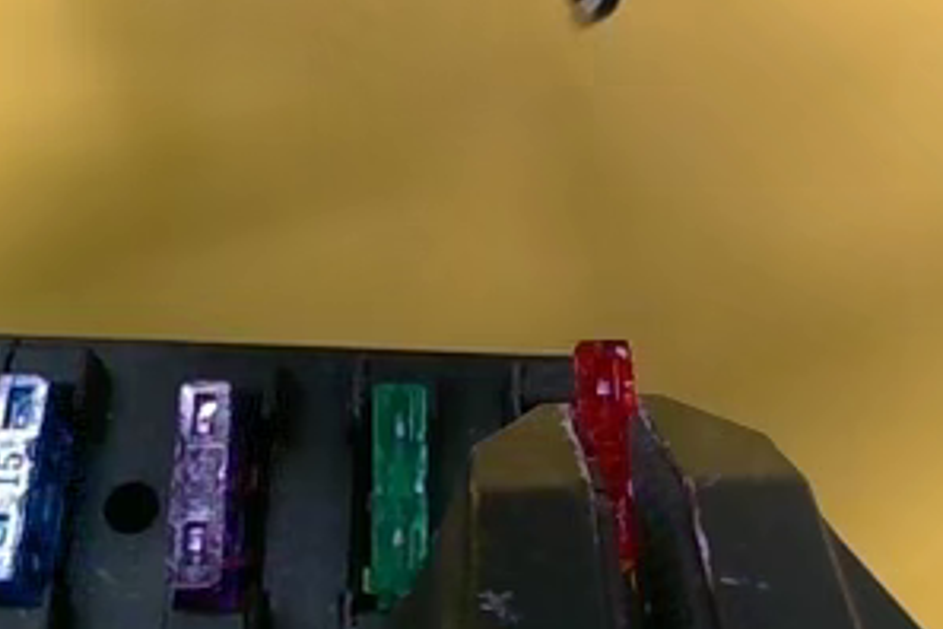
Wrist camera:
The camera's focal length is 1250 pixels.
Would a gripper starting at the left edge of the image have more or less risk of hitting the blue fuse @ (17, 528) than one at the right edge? more
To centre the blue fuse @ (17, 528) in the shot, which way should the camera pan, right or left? left
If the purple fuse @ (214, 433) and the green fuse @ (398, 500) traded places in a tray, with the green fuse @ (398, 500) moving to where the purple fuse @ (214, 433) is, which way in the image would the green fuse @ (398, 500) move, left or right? left
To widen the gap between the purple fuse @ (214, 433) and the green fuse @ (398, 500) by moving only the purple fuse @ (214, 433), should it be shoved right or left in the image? left
